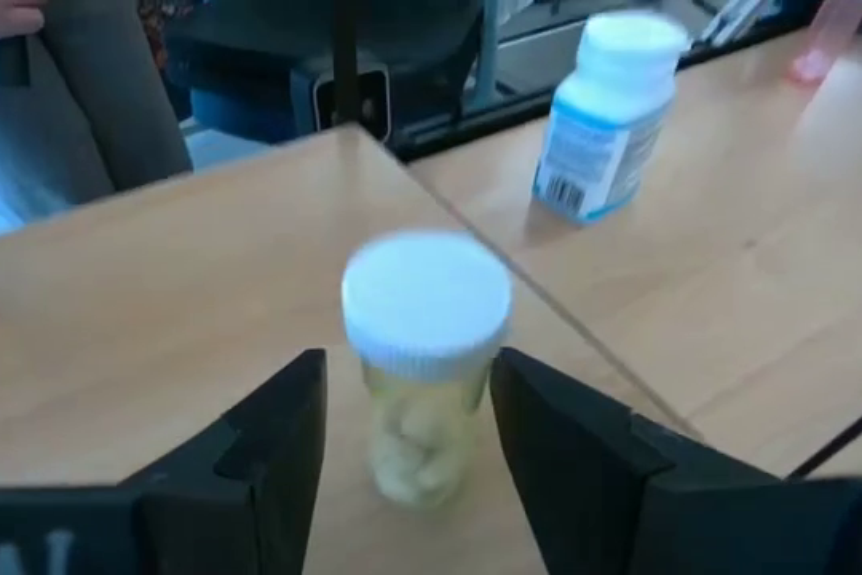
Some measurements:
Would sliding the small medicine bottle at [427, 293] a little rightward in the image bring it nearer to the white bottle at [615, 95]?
yes
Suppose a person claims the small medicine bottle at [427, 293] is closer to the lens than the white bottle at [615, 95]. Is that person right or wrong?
right
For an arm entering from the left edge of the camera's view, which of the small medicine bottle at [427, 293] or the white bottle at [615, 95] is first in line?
the small medicine bottle
